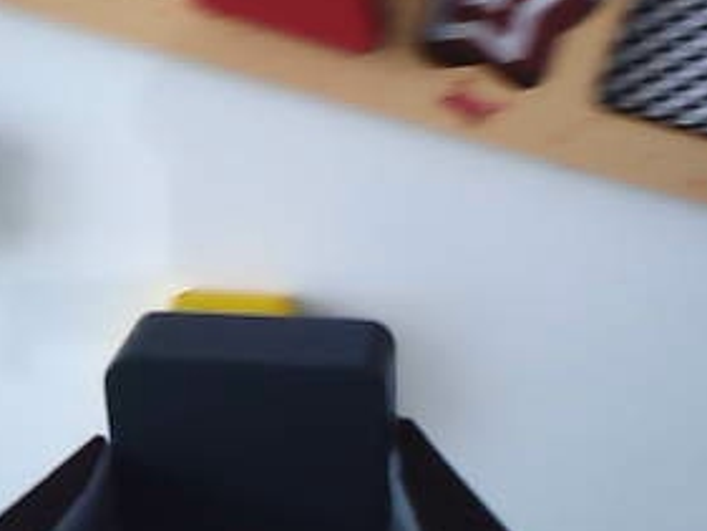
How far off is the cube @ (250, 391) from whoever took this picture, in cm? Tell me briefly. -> The cube @ (250, 391) lies at roughly 12.3 centimetres from the camera.
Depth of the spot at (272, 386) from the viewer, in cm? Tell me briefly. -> The range from the camera to the spot at (272, 386) is 12.3 centimetres.
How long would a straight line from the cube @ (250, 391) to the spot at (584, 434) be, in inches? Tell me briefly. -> The segment joining the cube @ (250, 391) and the spot at (584, 434) has a length of 5.1 inches.
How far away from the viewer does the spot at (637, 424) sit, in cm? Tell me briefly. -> The camera is separated from the spot at (637, 424) by 23.5 centimetres.
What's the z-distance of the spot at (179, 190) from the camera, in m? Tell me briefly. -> In camera coordinates, the spot at (179, 190) has a depth of 0.231 metres.
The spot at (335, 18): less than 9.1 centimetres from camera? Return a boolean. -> False
